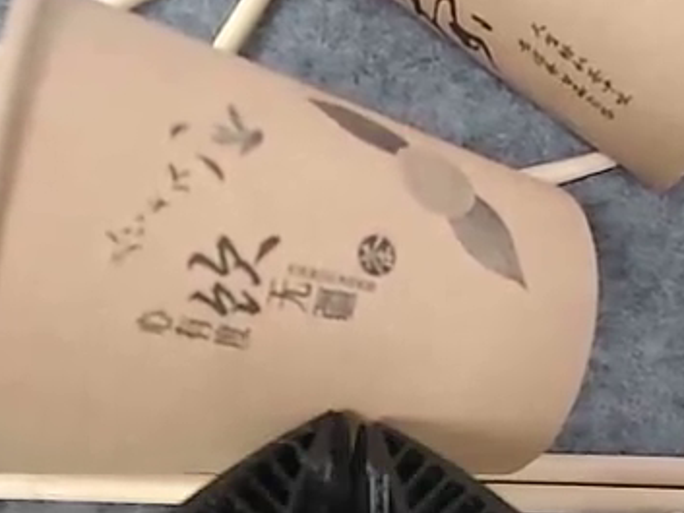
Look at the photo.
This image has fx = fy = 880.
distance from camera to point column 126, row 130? 105 millimeters
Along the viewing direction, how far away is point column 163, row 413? 114 millimeters
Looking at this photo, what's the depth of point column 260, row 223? 111 millimeters
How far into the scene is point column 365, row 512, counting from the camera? 116 millimeters
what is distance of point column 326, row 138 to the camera 116 millimeters
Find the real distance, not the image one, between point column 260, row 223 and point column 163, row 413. 27 millimeters
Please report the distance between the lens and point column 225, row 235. 109 millimeters
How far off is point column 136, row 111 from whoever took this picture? 107 millimeters
